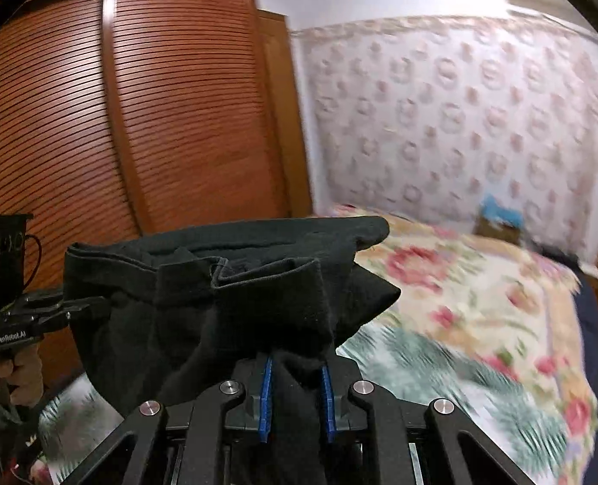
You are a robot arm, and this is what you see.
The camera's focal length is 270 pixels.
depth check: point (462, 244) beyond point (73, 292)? Yes.
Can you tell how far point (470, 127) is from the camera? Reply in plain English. The camera is 1402 mm from point (470, 127).
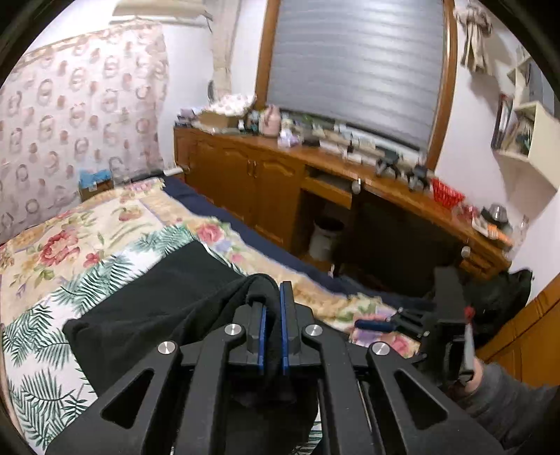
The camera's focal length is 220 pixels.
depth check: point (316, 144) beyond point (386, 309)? Yes.
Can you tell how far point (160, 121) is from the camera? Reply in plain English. The camera is 1666 mm from point (160, 121).
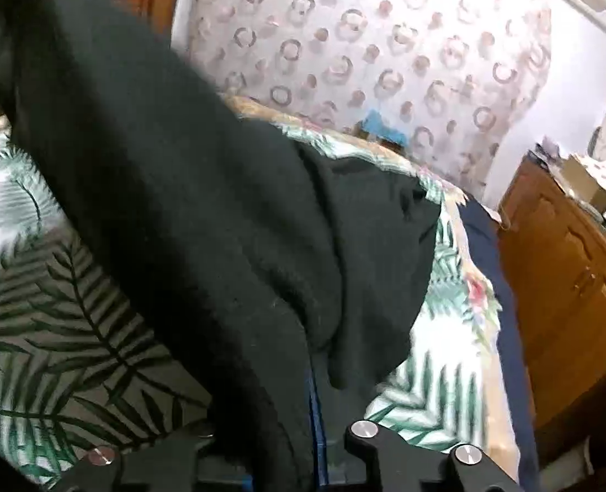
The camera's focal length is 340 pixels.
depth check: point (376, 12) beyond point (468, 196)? Yes.
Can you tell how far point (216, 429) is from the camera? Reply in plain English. The camera is 76 mm from point (216, 429).
